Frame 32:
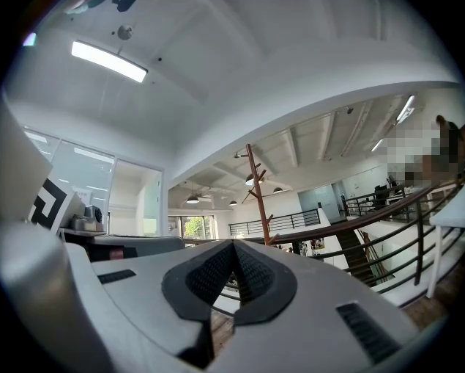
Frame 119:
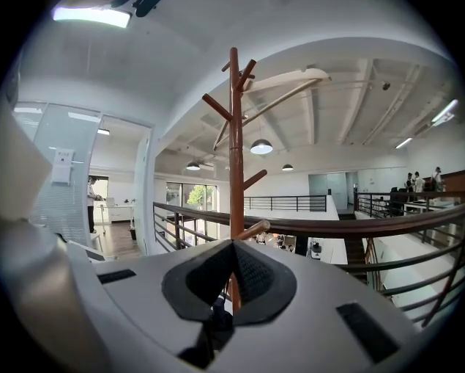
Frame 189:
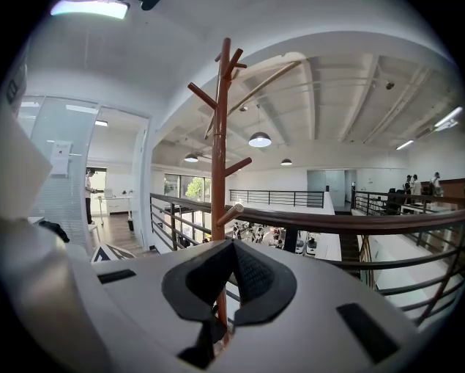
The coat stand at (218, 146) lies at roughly 0.8 feet from the camera.
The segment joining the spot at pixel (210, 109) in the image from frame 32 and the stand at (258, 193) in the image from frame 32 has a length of 7.5 feet.
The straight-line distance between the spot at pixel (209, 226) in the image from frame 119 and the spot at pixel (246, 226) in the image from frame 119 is 25.2 feet.
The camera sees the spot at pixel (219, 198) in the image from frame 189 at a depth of 0.8 feet.
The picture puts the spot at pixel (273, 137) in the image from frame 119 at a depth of 15.7 feet.
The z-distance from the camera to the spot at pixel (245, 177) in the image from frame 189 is 25.7 feet.
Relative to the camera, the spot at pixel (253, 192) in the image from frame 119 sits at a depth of 25.1 feet.
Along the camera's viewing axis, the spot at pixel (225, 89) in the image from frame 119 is 3.1 feet out.
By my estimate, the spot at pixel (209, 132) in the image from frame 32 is 6.3 feet from the camera.
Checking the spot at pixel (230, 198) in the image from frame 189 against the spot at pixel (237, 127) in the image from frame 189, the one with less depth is the spot at pixel (237, 127) in the image from frame 189.
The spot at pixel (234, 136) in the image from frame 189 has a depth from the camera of 17.2 feet.
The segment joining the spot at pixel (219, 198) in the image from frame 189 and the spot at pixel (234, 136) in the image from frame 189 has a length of 18.4 feet.
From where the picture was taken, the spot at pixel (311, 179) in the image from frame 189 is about 18.1 feet away.
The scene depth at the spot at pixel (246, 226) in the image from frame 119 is 2.1 feet.
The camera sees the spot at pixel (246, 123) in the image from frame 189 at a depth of 14.0 feet.
